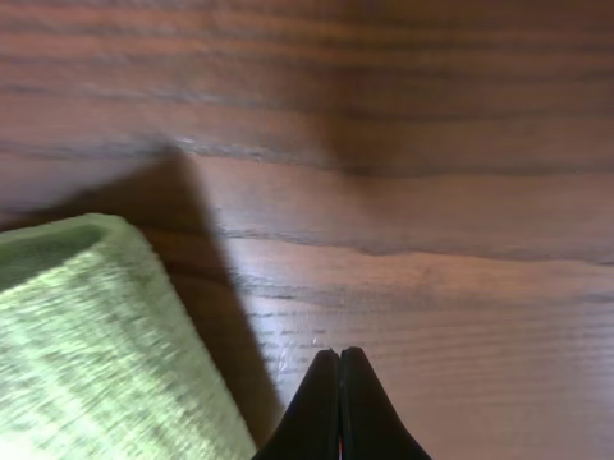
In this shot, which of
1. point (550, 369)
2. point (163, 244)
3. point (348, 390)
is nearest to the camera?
point (348, 390)

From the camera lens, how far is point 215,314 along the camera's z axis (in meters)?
0.141

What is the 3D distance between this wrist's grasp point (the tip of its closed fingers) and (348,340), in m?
0.052

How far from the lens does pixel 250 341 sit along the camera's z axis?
0.145m

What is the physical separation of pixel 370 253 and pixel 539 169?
0.194 ft

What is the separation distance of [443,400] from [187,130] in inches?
5.23

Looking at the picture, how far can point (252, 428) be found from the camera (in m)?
0.159

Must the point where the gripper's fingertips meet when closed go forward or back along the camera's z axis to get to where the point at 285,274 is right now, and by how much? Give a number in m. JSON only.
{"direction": "forward", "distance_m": 0.041}

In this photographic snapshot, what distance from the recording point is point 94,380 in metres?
0.114

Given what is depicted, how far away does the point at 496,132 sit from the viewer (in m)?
0.120

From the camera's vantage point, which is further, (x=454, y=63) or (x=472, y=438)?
(x=472, y=438)

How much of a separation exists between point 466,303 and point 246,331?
0.077 m

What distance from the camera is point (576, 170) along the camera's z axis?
12.5 cm

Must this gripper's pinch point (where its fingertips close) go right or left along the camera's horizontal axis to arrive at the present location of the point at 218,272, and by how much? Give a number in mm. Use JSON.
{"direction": "left", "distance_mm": 34}

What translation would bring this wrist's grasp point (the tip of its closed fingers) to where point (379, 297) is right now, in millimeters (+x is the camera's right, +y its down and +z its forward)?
(19, -12, 45)

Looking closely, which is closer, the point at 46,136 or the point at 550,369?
the point at 46,136

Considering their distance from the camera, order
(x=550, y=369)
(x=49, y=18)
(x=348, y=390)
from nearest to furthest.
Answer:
(x=348, y=390), (x=49, y=18), (x=550, y=369)

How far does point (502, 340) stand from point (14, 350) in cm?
14.9

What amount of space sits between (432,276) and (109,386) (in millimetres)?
102

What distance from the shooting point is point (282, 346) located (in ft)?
0.479

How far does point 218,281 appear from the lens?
13.6 cm

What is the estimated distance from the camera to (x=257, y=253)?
13.3 cm

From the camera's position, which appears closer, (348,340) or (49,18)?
(49,18)

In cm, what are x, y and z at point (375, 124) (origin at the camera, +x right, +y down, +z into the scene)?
(2.0, -3.1, 11.9)

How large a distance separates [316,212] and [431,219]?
0.037 meters

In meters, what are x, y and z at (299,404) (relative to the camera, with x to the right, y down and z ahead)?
(-0.001, 0.028, 0.067)

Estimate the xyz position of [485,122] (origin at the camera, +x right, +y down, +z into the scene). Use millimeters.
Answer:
(53, -32, 119)
